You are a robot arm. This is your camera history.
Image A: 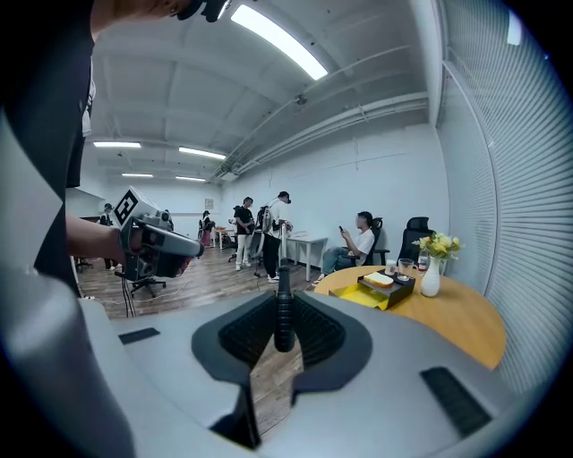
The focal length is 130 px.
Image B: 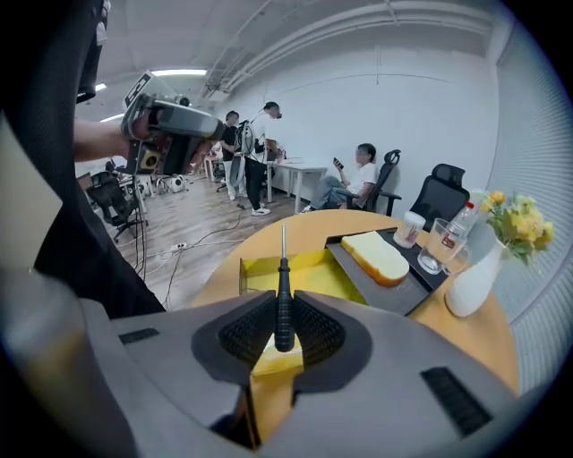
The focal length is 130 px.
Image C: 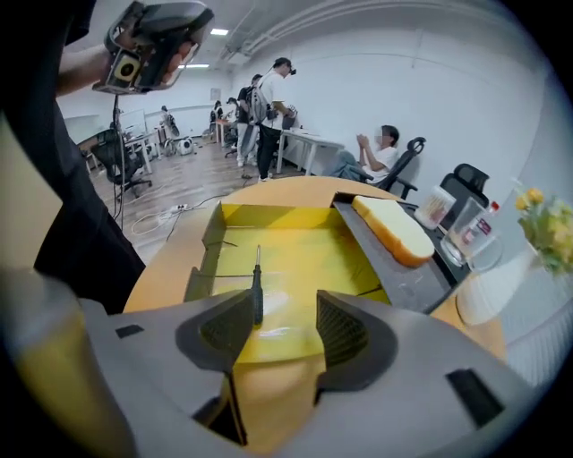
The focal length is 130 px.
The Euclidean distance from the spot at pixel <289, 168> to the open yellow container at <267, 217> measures 2.66 m.
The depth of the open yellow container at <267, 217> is 0.22 m.
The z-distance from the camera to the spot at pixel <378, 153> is 1.21 m.
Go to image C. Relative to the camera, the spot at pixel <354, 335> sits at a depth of 0.06 m.
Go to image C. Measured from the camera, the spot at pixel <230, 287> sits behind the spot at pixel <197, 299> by 0.04 m.
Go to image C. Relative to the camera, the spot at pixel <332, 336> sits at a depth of 0.09 m.
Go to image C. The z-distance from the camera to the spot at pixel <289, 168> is 2.62 m.
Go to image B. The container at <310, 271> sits 0.30 m from the camera.
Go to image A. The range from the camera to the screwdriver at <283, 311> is 0.10 m.
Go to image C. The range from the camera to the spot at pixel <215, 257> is 0.17 m.
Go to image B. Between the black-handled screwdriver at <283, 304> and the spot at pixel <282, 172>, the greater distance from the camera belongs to the spot at pixel <282, 172>.
